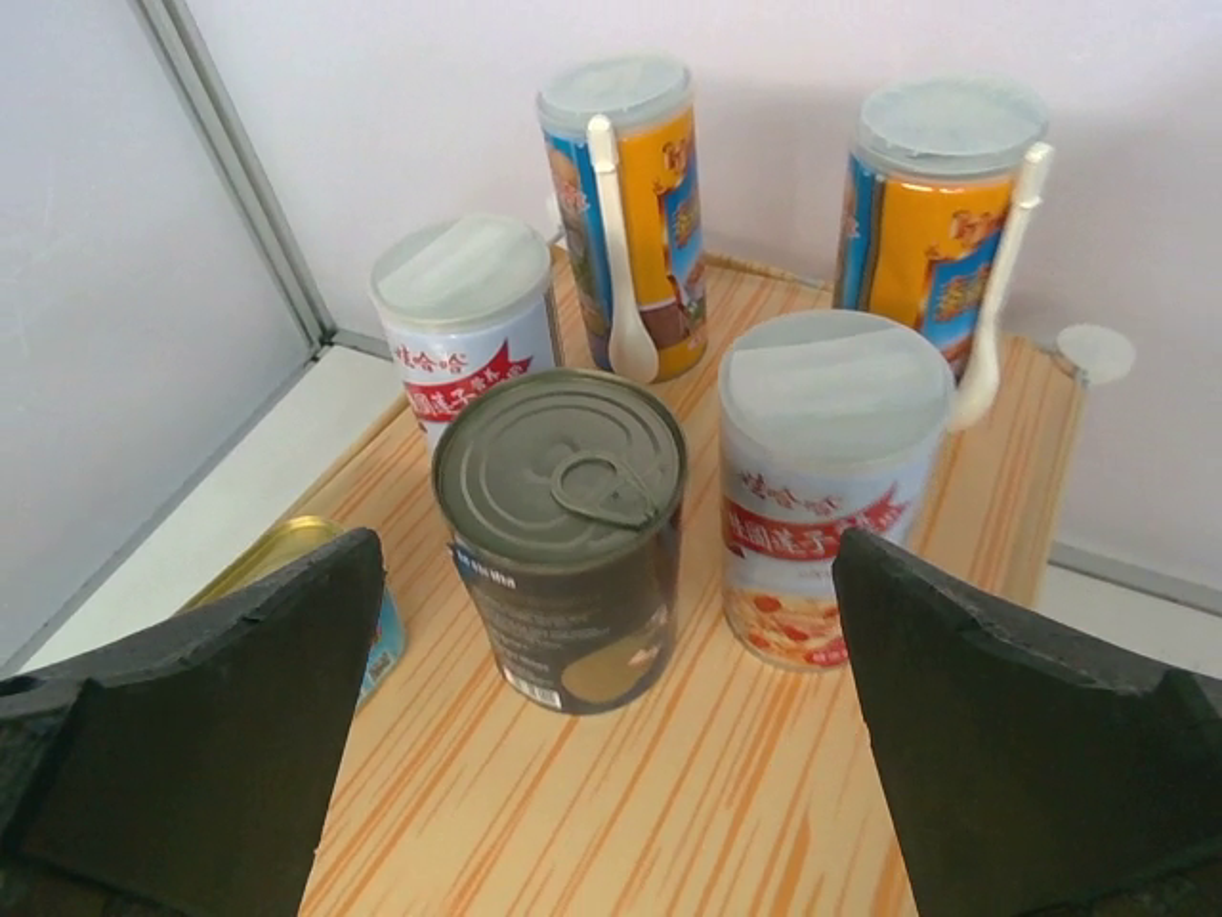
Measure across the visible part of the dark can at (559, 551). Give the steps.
Physical span: about 12.3 cm
Edges: (559, 369), (559, 711)
Span in the image = 711 - 369 = 342 px
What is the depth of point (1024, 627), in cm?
9.5
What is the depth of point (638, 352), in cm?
36.3
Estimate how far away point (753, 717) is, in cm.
27.1
